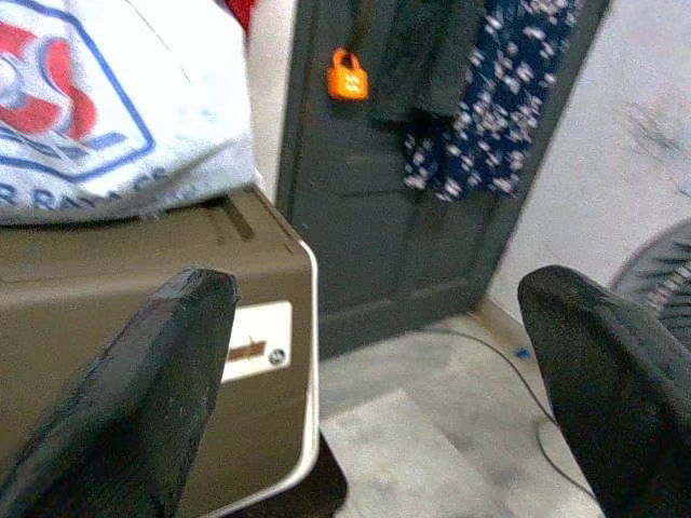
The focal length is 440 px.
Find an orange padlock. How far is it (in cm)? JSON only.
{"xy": [347, 80], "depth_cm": 72.2}
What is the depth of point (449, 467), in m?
0.94
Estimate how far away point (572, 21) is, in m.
0.88
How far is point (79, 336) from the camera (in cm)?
23.3
